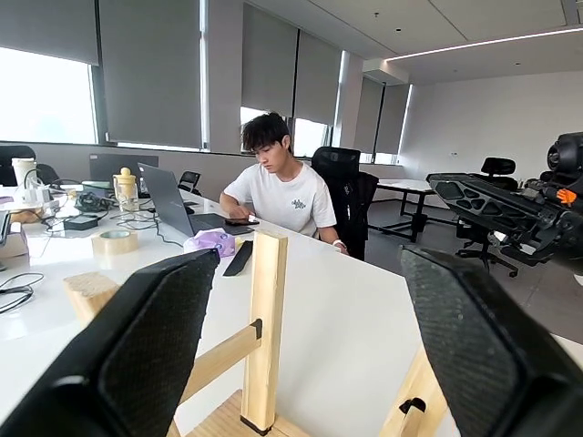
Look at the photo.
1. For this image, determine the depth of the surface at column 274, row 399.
Roughly 300 mm from the viewpoint.
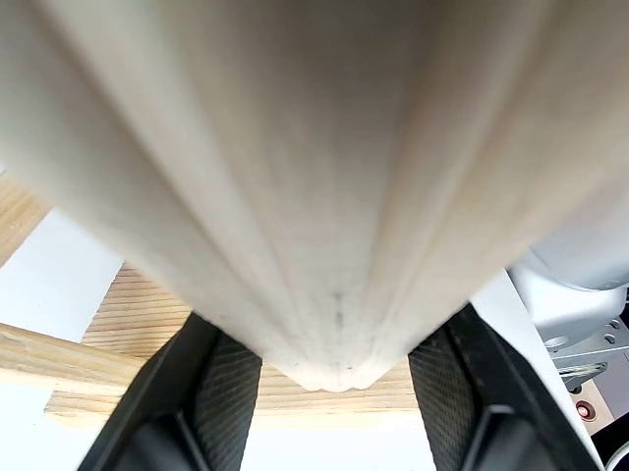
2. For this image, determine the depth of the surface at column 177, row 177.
Roughly 65 mm from the viewpoint.
